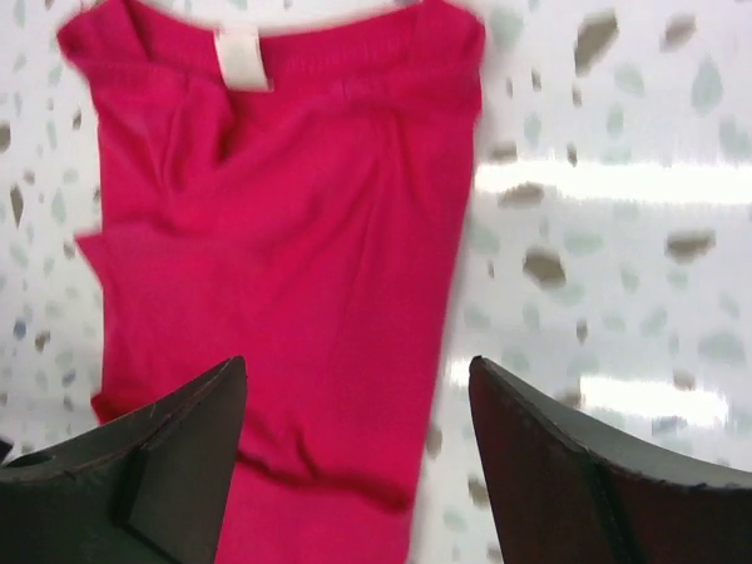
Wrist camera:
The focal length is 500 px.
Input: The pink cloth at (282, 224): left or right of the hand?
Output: left
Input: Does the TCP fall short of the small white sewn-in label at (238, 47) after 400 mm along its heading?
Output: no
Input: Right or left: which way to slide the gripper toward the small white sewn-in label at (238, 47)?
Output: left
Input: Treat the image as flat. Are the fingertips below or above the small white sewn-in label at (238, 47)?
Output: below
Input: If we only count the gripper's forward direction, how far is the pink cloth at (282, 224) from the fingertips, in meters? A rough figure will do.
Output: 0.13
